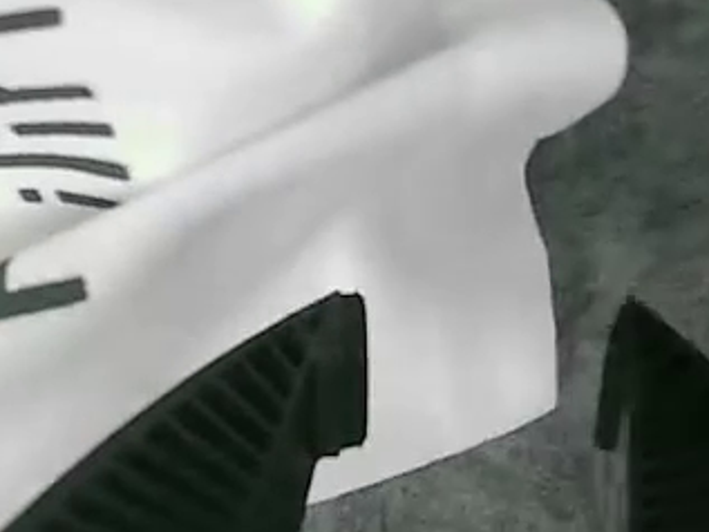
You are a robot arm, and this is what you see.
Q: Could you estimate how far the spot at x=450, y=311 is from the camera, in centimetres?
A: 15.5 centimetres.
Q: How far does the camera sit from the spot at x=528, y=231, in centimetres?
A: It's 15.1 centimetres away.
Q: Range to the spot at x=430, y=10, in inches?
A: The spot at x=430, y=10 sits about 5.4 inches away.
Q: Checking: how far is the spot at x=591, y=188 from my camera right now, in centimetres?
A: The camera is 14.8 centimetres from the spot at x=591, y=188.
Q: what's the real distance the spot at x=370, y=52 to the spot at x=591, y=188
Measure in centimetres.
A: Around 3.9 centimetres, point to point.
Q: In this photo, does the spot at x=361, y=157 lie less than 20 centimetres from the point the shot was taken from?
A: yes
